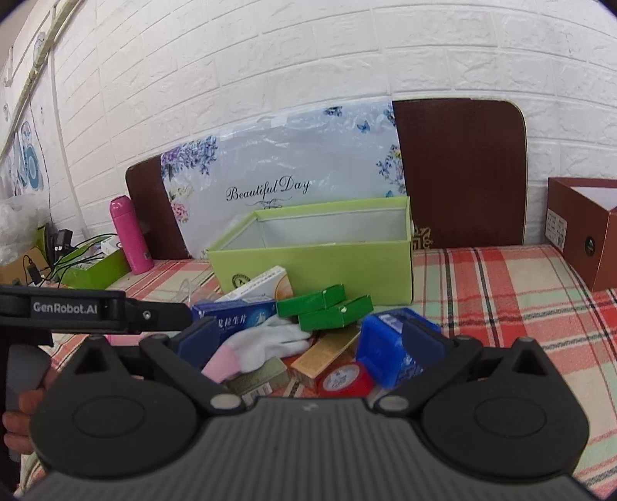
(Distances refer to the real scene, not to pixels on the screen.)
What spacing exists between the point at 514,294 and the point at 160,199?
697 mm

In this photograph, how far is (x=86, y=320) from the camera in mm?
105

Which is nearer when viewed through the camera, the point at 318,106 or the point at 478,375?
the point at 478,375

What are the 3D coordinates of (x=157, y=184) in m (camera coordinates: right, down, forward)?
(-0.349, -0.153, 0.581)

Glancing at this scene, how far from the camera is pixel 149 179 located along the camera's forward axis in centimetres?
58.6

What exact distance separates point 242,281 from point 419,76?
41.2cm

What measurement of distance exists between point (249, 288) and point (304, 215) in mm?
206

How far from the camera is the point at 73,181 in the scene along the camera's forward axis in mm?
727

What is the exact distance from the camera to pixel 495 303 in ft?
0.957

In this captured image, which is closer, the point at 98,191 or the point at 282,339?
the point at 282,339

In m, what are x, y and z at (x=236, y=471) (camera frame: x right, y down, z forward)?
(-0.012, 0.037, 0.037)

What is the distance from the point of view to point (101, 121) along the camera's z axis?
0.581 meters

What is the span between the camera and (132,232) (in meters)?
0.602

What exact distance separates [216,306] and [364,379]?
151 millimetres

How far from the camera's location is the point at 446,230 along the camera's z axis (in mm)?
435

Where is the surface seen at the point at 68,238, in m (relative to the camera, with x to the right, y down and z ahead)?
(-0.808, -0.042, 0.710)

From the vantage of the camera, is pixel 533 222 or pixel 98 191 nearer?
pixel 533 222

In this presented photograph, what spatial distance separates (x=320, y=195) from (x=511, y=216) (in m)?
0.328

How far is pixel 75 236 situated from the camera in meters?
0.853

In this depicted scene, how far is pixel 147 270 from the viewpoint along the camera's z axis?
636 mm

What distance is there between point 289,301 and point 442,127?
1.087 ft

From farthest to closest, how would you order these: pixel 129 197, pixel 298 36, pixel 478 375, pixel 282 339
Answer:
pixel 129 197, pixel 298 36, pixel 282 339, pixel 478 375

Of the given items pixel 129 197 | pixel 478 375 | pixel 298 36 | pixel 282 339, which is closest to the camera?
pixel 478 375
